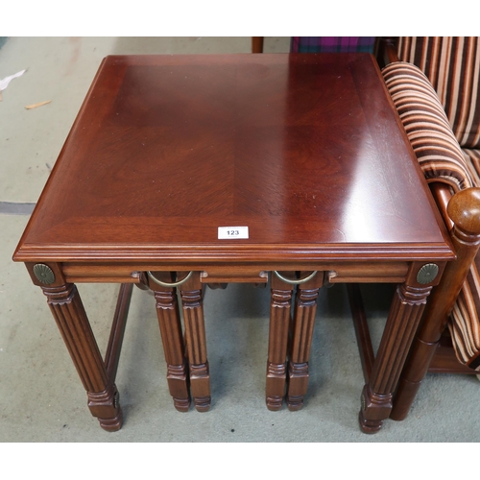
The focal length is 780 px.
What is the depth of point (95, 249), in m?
1.020
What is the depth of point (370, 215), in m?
1.054
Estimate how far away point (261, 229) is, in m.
1.039
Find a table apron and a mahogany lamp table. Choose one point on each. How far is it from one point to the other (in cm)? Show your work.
Table apron: pixel (243, 272), depth ≈ 104.6 cm
Mahogany lamp table: pixel (236, 211), depth ≈ 106.4 cm
Gap across the image ≈ 8.2 cm
Depth gap = 106.4 - 104.6 = 1.8 cm
Straight-line distance = sqrt(gap across the image^2 + depth gap^2) = sqrt(8.2^2 + 1.8^2) = 8.4 cm
